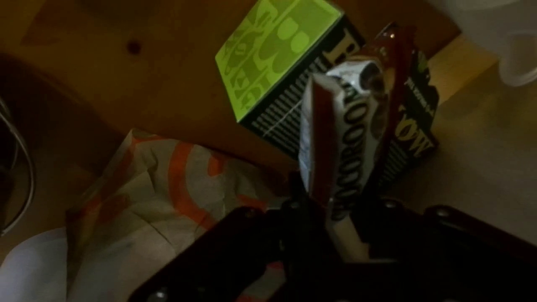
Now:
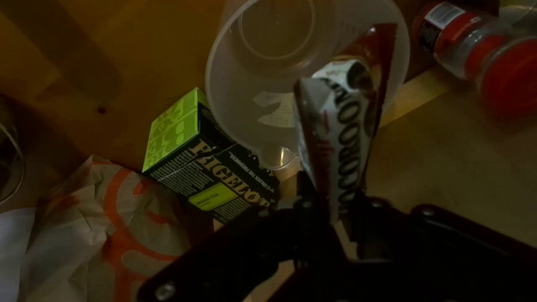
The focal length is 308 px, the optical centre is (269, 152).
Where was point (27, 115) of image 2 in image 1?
[17, 76]
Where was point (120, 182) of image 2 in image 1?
[184, 162]
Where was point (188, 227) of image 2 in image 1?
hidden
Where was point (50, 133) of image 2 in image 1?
[60, 104]
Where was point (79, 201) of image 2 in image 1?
[131, 201]
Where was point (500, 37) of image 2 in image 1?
out of view
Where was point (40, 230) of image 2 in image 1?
[80, 259]
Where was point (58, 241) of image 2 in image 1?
[118, 272]
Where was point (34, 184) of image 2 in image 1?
[55, 193]
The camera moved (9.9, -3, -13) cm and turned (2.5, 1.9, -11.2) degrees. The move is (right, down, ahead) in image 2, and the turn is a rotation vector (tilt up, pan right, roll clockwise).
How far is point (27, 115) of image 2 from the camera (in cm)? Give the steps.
In image 1: (17, 76)
Lens distortion: small
Without the rotation = (17, 76) rotated by (-2.5, -1.9, 11.2) degrees = (22, 39)
Parallax in y = 39 - 115 = -76 px
Pixels from centre = 39 - 152 = -113 px
Depth = (focal length · move down - pixels from centre · move ahead) / parallax = (308 · (-3) - (-113) · (-13)) / (-76) = (-924 - 1469) / (-76) = -2393 / (-76) = 31.5 cm
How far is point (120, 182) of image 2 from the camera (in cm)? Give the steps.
In image 1: (184, 162)
Lens distortion: small
Without the rotation = (184, 162) rotated by (-2.5, -1.9, 11.2) degrees = (171, 158)
Parallax in x = 171 - 120 = 51 px
Pixels from centre = 171 - 269 = -98 px
Depth = (focal length · move right - pixels from centre · move ahead) / parallax = (308 · 9.9 - (-98) · (-13)) / 51 = (3049.2 - 1274) / 51 = 1775.2 / 51 = 34.8 cm
